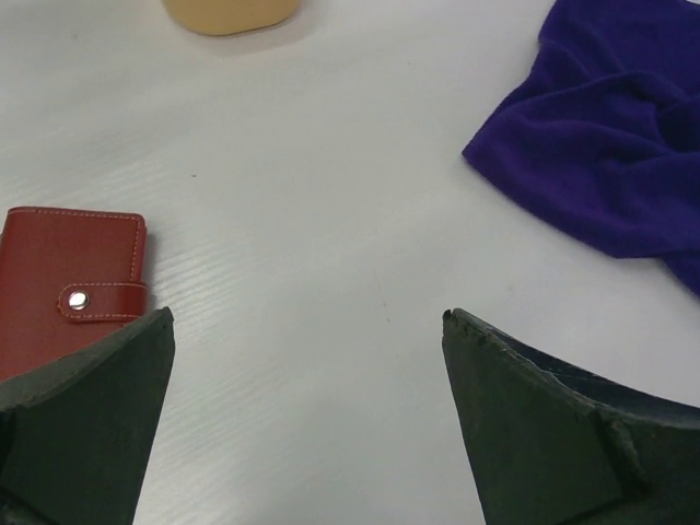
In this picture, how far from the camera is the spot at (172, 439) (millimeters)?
The camera is 232 mm from the spot at (172, 439).

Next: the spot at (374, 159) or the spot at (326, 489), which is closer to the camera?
That's the spot at (326, 489).

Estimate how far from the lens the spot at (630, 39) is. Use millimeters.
372 mm, roughly.

